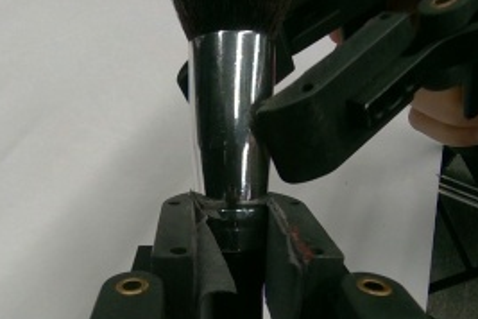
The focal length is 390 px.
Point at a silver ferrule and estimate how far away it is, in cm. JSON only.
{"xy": [230, 54], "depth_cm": 8.0}
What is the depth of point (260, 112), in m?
0.084
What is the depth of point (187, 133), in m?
0.269
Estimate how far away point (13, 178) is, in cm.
23.2
